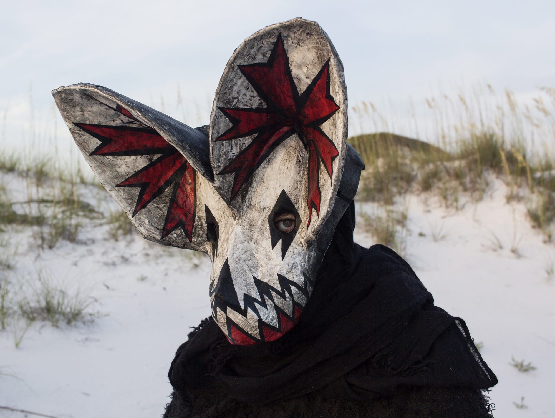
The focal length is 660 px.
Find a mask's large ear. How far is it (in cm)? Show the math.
Pixel: (281, 111)
Edge pixels: (288, 21), (306, 238)
Apparent size = √((306 − 288)² + (238 − 21)²) = 218 px
Real size ≈ 28.7 cm
Distance = focal length × real size / apparent size = 660 × 28.7 / 218 = 86.9 cm
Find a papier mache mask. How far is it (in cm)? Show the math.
Pixel: (237, 174)
Edge pixels: (223, 72), (301, 312)
Apparent size = √((301 − 223)² + (312 − 72)²) = 252 px
Real size ≈ 35.2 cm
Distance = focal length × real size / apparent size = 660 × 35.2 / 252 = 92.2 cm
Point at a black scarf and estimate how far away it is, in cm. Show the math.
Pixel: (342, 337)
Edge pixels: (171, 366), (461, 319)
Apparent size = √((461 − 171)² + (366 − 319)²) = 294 px
Real size ≈ 45.7 cm
Distance = focal length × real size / apparent size = 660 × 45.7 / 294 = 102.6 cm
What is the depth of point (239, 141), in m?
0.92
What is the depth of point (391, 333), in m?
1.00
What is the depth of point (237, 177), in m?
0.94
